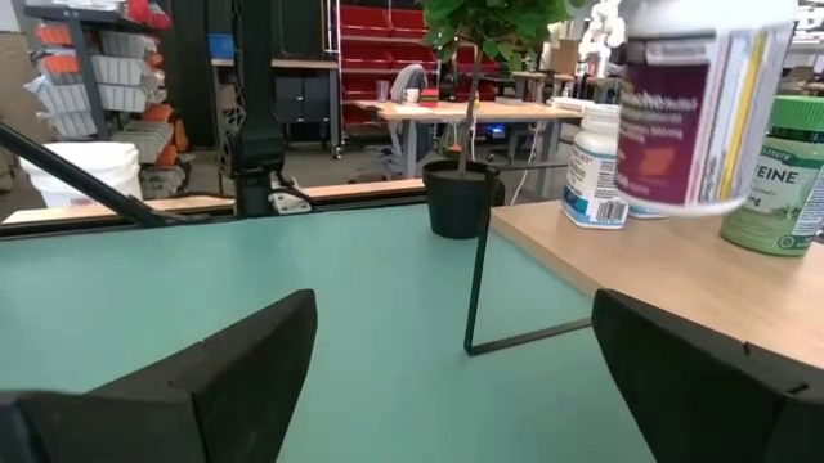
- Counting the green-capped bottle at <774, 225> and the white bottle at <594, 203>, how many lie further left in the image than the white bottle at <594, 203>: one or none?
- None
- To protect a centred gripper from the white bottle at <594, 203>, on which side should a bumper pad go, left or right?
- Right
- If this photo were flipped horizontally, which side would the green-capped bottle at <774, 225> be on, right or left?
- Left
